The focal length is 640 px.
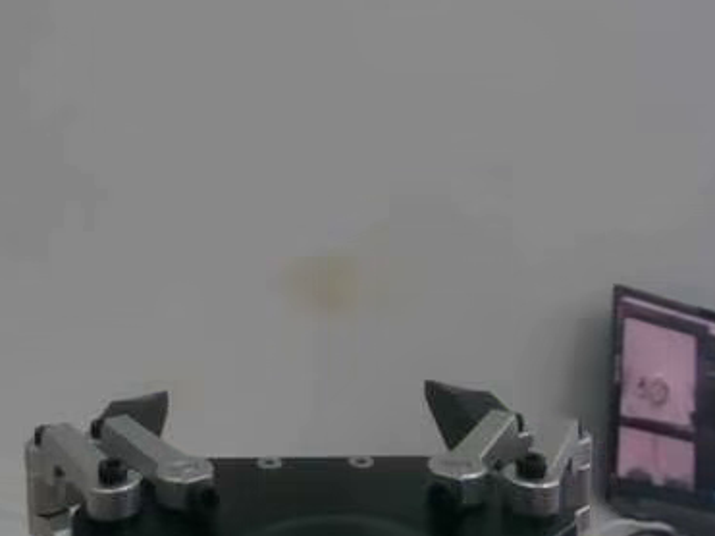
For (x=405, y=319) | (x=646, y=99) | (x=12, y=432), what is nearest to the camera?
(x=12, y=432)

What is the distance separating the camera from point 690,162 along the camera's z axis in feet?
3.070

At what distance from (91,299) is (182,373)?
0.425ft

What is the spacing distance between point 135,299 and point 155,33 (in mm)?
299

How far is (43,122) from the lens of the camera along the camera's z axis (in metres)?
0.645

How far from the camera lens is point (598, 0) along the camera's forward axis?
878mm

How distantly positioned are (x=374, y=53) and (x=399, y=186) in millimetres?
163

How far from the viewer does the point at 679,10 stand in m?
0.922

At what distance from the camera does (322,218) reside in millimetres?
754

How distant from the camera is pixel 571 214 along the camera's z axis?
87.1cm

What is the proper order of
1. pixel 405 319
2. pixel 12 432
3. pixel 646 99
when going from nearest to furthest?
pixel 12 432
pixel 405 319
pixel 646 99

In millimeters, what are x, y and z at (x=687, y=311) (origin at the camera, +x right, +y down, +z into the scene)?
(424, 56, 888)

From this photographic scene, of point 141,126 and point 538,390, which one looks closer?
point 141,126

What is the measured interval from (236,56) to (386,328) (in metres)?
0.367

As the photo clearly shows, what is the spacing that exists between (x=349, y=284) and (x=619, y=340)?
1.129ft

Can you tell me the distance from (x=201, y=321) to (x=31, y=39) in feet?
1.180

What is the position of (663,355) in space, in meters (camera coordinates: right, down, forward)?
(0.382, 0.110, 0.859)

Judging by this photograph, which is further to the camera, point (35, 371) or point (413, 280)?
point (413, 280)

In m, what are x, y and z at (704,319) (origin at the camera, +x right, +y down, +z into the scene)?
(0.450, 0.066, 0.898)

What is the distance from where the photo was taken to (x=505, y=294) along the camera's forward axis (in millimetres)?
841

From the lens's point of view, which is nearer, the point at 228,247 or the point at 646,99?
the point at 228,247

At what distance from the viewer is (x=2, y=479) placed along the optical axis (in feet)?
2.071

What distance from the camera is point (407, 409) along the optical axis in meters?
0.796
